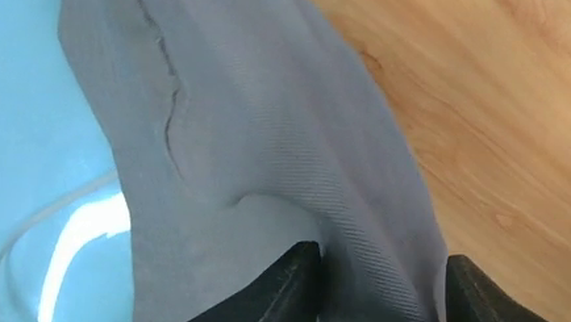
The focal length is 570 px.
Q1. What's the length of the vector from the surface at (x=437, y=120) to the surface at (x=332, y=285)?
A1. 171 millimeters

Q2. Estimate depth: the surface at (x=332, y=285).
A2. 133 millimeters

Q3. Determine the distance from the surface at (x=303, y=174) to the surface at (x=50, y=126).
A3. 196 millimeters

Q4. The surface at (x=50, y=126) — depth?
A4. 286 millimeters

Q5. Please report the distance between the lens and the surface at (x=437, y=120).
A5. 282 millimeters

